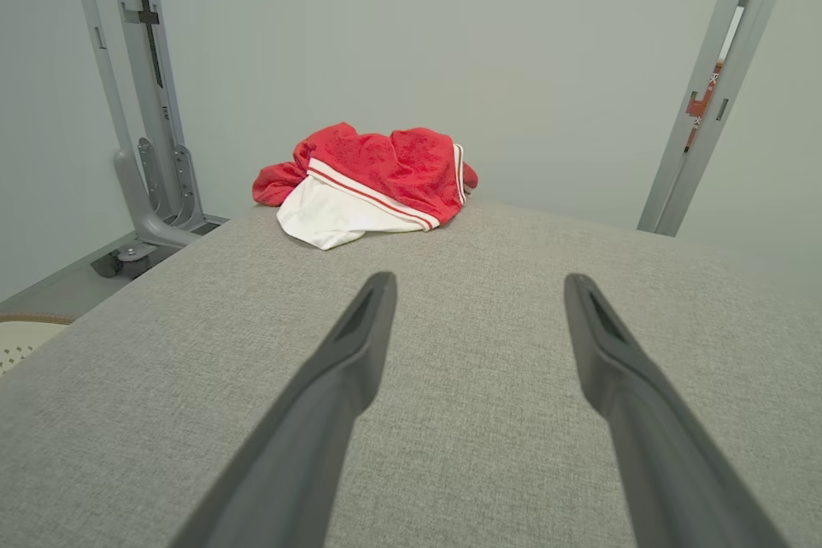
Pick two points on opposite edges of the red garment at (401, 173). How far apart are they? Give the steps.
True size ~ 22.2 cm
Edges: (294, 159), (476, 184)
Apparent size = sqrt((476 - 294)**2 + (184 - 159)**2) = 184 px
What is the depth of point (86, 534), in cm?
16.9
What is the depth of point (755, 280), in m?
0.401
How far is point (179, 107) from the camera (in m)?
0.848
